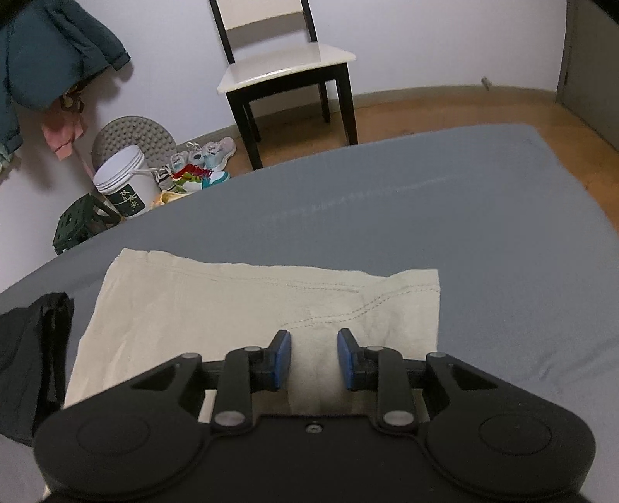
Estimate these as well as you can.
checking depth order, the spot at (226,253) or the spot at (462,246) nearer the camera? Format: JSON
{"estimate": "spot at (462,246)"}
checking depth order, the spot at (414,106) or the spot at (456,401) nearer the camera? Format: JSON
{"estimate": "spot at (456,401)"}
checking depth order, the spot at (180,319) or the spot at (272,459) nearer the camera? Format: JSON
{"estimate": "spot at (272,459)"}
